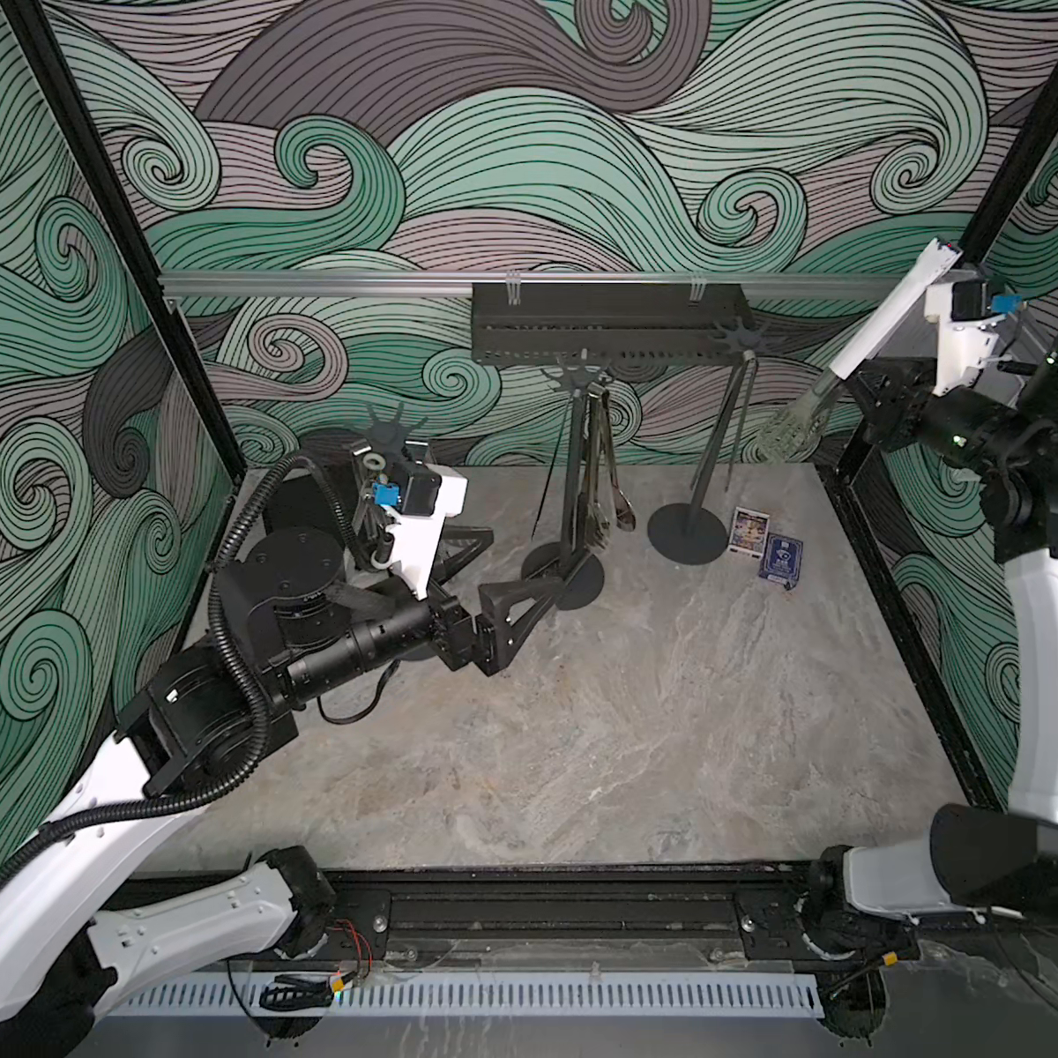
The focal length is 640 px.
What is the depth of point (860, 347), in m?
0.583
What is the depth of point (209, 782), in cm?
39.5
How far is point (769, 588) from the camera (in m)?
1.078
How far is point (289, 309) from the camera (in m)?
1.030
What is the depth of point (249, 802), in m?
0.842
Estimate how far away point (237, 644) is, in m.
0.408
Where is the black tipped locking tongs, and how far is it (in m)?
(598, 404), 0.750 m
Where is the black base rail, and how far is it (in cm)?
(779, 907), 75.9 cm
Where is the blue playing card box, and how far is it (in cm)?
(780, 561), 107.7 cm
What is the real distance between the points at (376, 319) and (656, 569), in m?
0.630
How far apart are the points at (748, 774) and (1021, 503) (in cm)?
54.3
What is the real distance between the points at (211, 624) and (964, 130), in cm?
104.7
